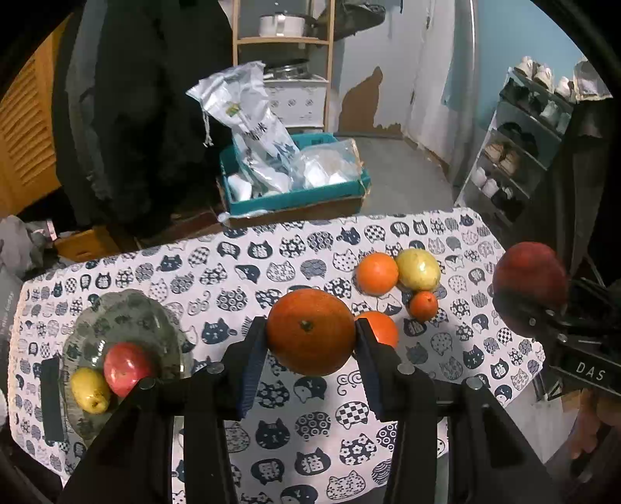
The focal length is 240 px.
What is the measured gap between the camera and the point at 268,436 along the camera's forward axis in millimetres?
200

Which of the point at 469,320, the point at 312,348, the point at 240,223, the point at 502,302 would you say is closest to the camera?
the point at 312,348

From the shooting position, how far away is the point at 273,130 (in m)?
0.566

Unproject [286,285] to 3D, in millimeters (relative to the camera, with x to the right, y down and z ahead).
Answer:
(-32, 33, 338)

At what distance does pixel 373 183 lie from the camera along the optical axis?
1.203 meters

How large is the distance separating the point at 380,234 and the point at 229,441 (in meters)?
0.388

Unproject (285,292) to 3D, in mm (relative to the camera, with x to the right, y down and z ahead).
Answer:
(-33, 42, 329)

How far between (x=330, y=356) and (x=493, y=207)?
1258 millimetres

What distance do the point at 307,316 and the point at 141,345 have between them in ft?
1.024

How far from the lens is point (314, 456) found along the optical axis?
0.197 metres

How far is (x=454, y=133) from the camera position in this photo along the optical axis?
126.4 centimetres

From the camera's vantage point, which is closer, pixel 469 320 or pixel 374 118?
pixel 469 320

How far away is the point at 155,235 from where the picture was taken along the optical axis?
72.9 centimetres

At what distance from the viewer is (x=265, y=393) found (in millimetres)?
234

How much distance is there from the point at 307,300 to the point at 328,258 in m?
0.273

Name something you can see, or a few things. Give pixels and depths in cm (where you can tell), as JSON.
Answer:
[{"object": "small tangerine", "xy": [424, 304], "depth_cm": 30.9}, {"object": "yellow fruit", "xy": [91, 390]}, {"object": "teal box", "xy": [294, 193], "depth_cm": 50.3}, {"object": "red apple", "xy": [126, 366], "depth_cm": 19.5}, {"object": "wooden shelf", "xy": [283, 39]}, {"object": "glass plate", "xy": [128, 310]}]

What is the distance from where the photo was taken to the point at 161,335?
0.917 feet
